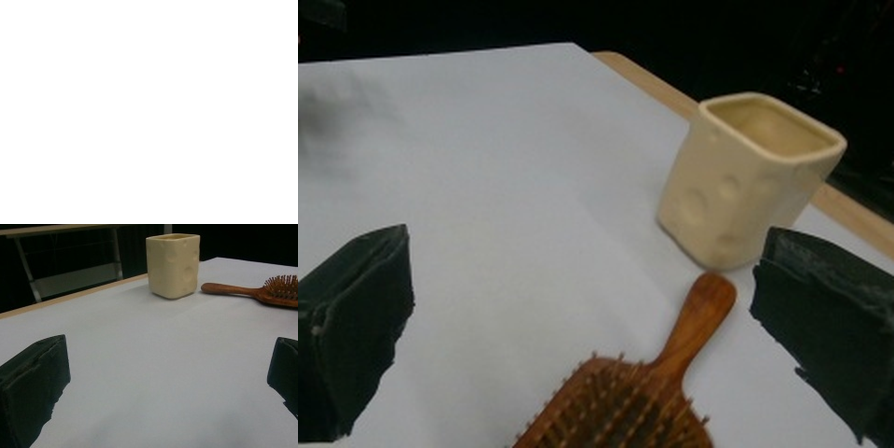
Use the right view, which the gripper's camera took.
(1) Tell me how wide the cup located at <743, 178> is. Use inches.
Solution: Around 4.1 inches.
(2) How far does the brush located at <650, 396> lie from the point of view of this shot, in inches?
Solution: Around 8.7 inches.
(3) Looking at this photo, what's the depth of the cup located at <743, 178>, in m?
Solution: Around 0.264 metres.
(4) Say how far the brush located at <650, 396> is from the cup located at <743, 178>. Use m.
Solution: Around 0.150 metres.
